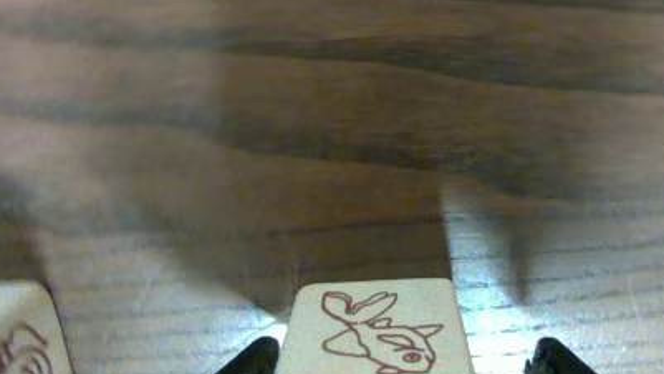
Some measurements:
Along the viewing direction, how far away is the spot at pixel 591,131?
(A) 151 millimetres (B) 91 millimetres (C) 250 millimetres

(B)

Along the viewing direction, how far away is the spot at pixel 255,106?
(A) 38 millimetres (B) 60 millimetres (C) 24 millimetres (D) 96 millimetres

(D)

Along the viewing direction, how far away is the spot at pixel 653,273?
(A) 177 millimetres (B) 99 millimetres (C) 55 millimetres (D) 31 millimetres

(B)

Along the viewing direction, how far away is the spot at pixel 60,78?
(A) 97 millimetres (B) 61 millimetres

(A)

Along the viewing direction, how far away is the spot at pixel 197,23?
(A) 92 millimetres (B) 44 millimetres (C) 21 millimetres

(A)

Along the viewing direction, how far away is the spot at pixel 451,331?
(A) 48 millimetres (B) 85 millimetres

(B)

